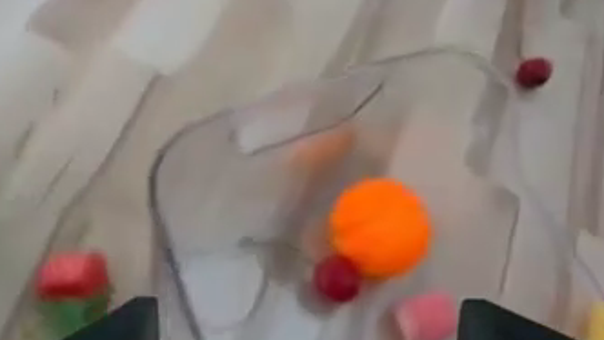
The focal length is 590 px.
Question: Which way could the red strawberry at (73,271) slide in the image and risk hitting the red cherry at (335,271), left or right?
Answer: Right.

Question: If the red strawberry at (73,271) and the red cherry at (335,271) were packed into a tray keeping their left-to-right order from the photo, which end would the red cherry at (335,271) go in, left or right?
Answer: Right.

